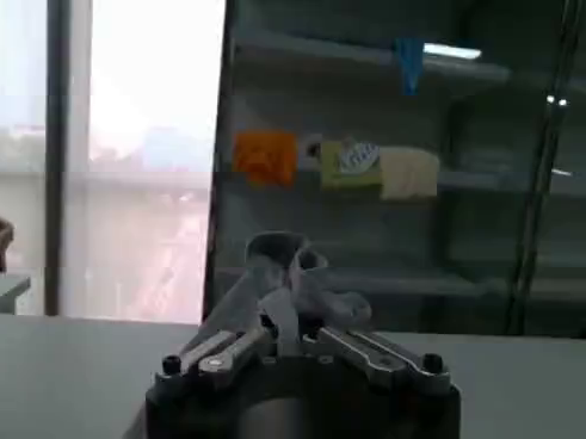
The range from the camera to the spot at pixel <437, 222> is 1.67 m.
Comparing the spot at pixel <423, 152> and the spot at pixel <364, 131>, the more distant object is the spot at pixel <364, 131>.
A straight line from the spot at pixel <423, 152> to the spot at pixel <437, 222> would be 0.50 m long.
Of the spot at pixel <577, 205> and the spot at pixel <273, 189>, the shallower in depth is the spot at pixel <273, 189>.
Measured from the camera, the spot at pixel <531, 69> is 1.25 m away.
